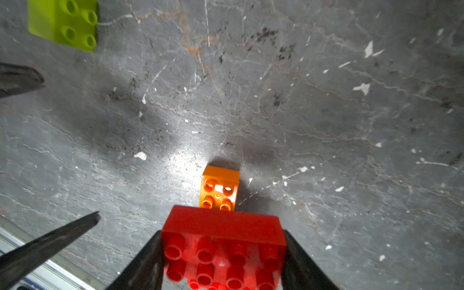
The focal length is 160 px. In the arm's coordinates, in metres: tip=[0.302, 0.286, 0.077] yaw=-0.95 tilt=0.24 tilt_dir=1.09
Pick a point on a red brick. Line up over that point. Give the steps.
Red brick: pixel (223, 223)
Going straight down, the gripper lands at: (225, 238)
Error right in the image ≈ -0.001 m
Error up in the image ≈ 0.012 m
Image right, in the arm's axes = (cos(yaw), sin(yaw)) = (cos(-0.95), sin(-0.95)) = (0.582, -0.813)
Image up, in the arm's axes = (-sin(yaw), cos(yaw)) = (0.813, 0.582)
Move = error right · image right + error up · image up = -0.001 · (0.582, -0.813) + 0.012 · (0.813, 0.582) = (0.009, 0.008) m
Goal = tip + move = (0.302, 0.286) + (0.009, 0.008) = (0.311, 0.294) m
Distance to move = √(0.009² + 0.008²) = 0.012 m
Lined up already (within 0.02 m)? 0.012 < 0.02, so yes
